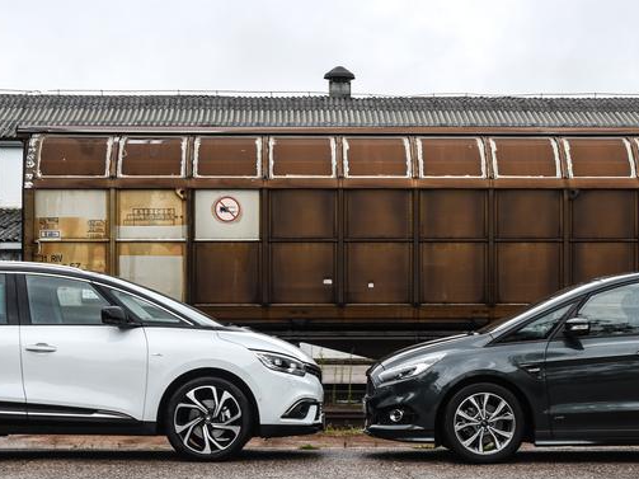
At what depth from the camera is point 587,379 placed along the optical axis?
949cm

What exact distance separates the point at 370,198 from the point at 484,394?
4901mm

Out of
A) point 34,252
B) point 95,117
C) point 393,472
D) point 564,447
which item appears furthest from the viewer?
point 95,117

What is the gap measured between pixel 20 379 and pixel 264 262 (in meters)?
4.94

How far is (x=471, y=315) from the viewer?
1408cm

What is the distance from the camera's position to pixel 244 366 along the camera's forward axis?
31.6ft

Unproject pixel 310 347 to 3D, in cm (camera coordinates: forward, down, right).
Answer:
(1455, 131, -11)

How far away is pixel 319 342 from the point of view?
46.5 feet

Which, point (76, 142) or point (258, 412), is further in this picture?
point (76, 142)

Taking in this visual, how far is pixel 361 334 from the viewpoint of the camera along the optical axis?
14144mm

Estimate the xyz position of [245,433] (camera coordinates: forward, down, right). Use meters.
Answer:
(9.64, 1.56, -0.59)

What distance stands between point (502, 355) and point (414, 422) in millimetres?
886

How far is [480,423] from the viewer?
9.59m

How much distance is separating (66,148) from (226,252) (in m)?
2.29

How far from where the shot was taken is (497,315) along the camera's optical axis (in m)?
14.2

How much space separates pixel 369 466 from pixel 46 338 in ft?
9.08

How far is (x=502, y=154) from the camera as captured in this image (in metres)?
14.4

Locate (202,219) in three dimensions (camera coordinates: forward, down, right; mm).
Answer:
(14199, -240, -1378)

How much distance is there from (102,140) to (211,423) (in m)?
5.78

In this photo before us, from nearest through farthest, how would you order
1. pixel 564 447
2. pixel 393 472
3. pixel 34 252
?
1. pixel 393 472
2. pixel 564 447
3. pixel 34 252

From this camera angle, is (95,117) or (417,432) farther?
(95,117)

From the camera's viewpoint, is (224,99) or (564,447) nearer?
(564,447)

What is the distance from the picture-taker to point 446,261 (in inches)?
555
